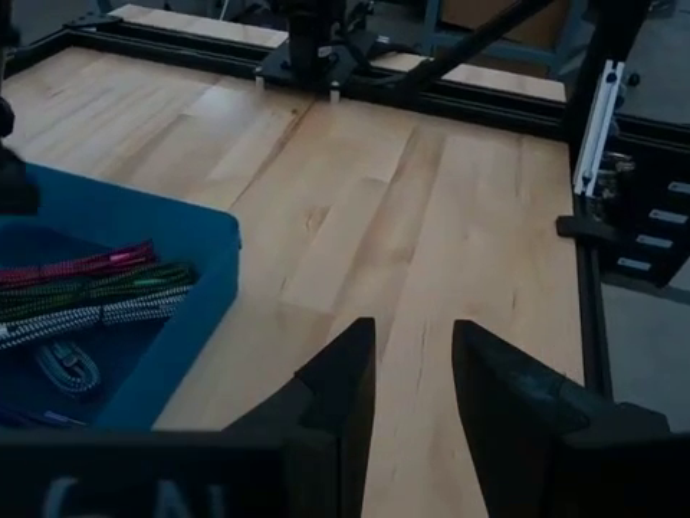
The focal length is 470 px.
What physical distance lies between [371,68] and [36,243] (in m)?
0.46

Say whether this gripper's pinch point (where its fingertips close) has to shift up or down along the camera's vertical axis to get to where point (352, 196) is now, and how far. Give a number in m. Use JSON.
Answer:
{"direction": "up", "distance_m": 0.085}

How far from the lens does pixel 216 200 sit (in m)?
0.47

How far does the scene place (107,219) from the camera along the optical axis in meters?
0.40

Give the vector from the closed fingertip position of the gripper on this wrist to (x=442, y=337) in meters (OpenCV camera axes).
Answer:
(0.059, 0.041, 0.251)

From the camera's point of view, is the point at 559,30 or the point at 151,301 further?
the point at 559,30

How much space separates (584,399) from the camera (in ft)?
0.21

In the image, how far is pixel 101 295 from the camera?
0.35m

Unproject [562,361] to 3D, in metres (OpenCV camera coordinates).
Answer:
(0.168, 0.079, 0.347)

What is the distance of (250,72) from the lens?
0.66 m

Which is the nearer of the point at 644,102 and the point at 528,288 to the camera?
the point at 528,288

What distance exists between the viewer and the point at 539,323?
373mm

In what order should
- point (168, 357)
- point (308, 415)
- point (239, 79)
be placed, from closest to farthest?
point (308, 415)
point (168, 357)
point (239, 79)

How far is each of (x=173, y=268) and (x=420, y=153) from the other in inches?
12.25

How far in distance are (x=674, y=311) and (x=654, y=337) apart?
159mm

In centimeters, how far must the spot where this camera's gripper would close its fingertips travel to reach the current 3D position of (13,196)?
22.8

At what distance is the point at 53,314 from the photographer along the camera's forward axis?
33.6 centimetres

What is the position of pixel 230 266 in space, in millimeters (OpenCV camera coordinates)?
(-84, 6, 350)

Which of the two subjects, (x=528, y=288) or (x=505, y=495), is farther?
(x=528, y=288)

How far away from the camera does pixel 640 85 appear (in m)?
2.59

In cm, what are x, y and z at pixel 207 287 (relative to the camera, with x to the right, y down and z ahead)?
(-9.3, 1.9, 32.4)

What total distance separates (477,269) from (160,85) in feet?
1.62

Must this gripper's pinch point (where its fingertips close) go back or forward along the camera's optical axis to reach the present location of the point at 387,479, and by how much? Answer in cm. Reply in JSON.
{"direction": "forward", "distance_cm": 17.3}

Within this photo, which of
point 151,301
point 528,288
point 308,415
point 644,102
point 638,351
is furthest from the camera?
point 644,102

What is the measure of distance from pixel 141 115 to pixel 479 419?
0.60m

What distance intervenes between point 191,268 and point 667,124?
603mm

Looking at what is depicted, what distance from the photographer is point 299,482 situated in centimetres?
4.2
